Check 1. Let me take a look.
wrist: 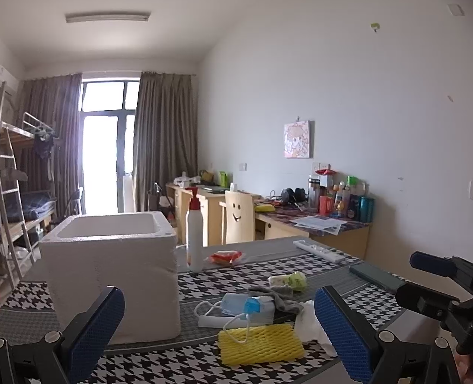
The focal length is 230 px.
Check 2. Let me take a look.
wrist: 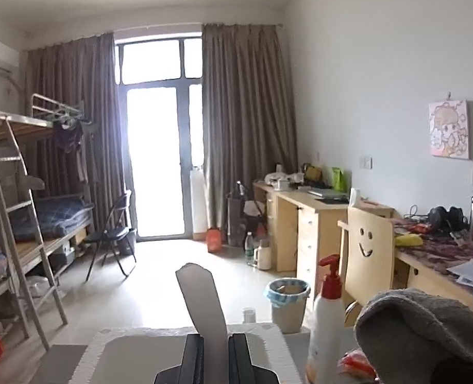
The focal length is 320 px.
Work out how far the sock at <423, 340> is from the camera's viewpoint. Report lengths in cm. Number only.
11.5

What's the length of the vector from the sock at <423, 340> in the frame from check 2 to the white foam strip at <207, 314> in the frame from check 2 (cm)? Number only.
10.0

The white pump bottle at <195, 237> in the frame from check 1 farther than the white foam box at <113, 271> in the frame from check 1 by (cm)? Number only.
27.6

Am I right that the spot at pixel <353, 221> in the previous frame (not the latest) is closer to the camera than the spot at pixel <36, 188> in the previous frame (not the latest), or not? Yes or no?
yes

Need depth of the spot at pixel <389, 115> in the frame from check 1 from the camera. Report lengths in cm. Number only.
108.4

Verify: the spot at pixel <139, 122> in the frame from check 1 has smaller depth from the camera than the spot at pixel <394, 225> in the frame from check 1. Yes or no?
no

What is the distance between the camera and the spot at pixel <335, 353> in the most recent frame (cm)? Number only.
35.4

